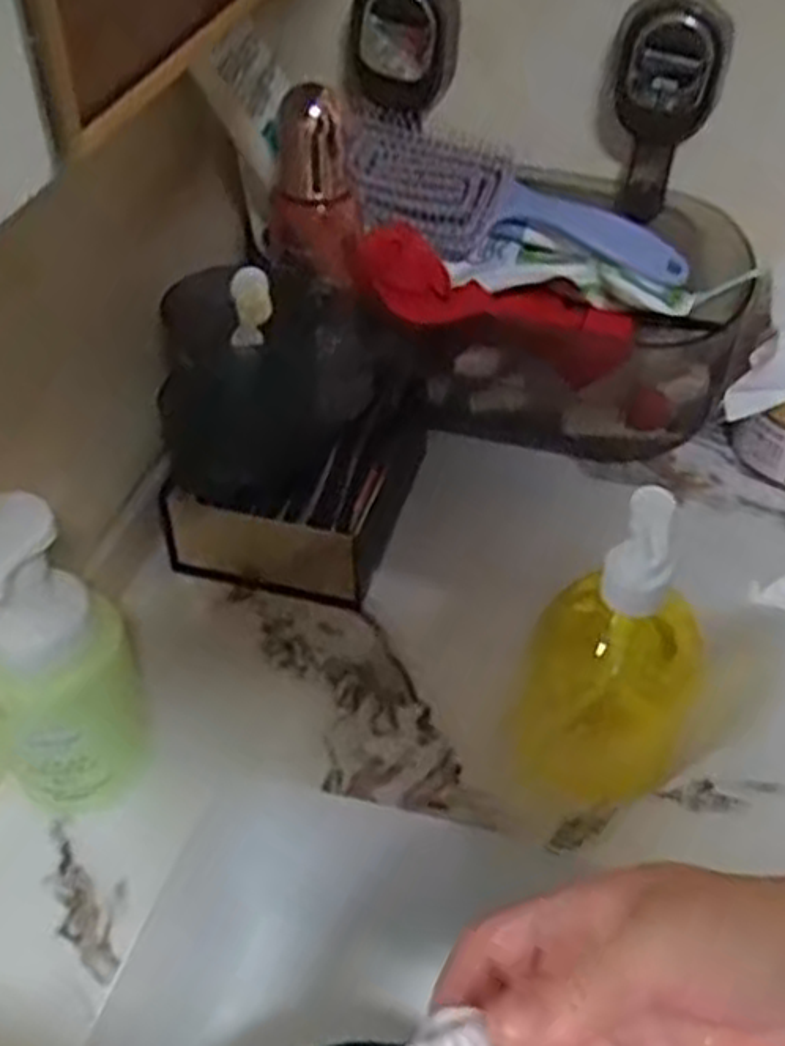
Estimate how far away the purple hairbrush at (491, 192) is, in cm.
66.4
